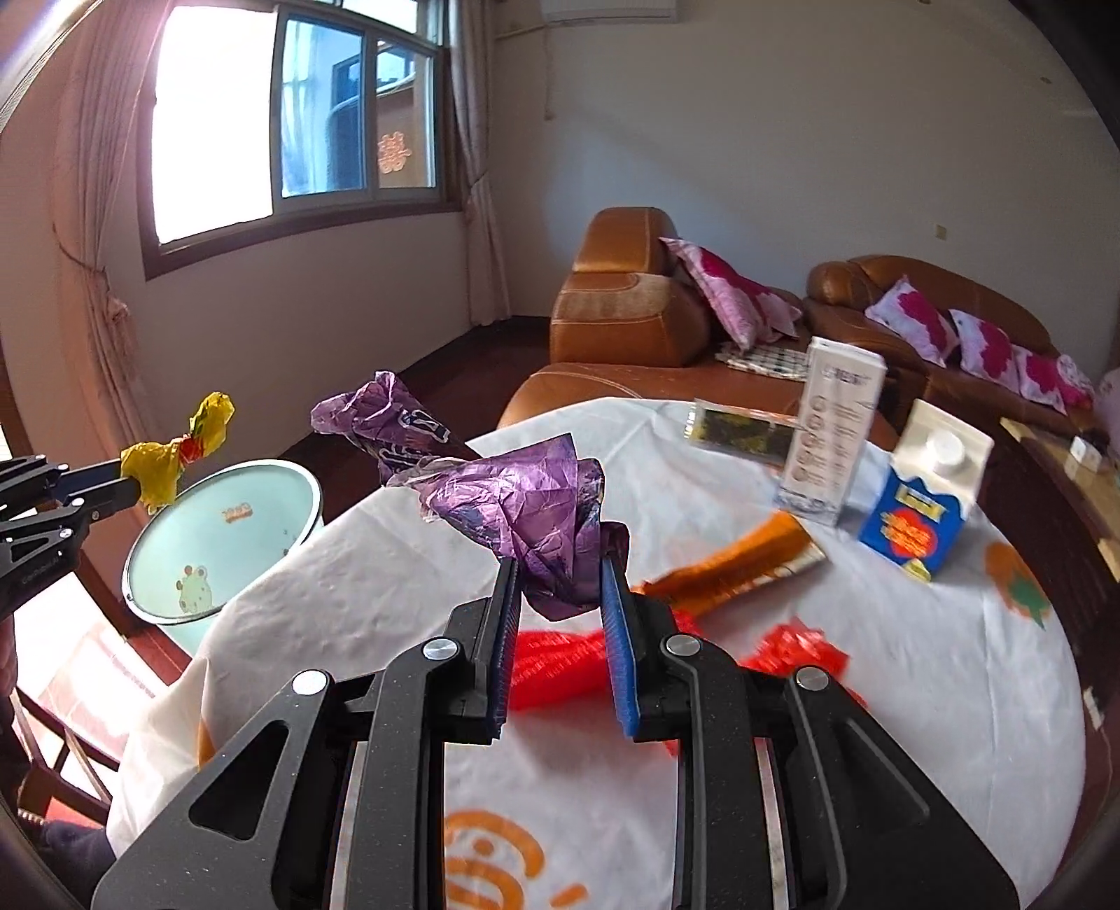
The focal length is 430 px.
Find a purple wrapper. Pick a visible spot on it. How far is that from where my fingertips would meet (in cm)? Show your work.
Where the fingertips would meet: at (557, 579), depth ≈ 12.9 cm
Purple wrapper: at (526, 503), depth ≈ 12.5 cm
Ahead = object depth - fingertip depth = 12.5 - 12.9 = -0.4 cm
Right of the fingertips ≈ -0.9 cm
Down from the fingertips ≈ -2.4 cm
Distance = √(ahead² + right² + down²) = √((-0.4)² + (-0.9)² + (-2.4)²) = 2.6 cm
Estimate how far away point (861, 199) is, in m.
1.726
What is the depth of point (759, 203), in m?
1.985
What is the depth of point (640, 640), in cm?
7.8
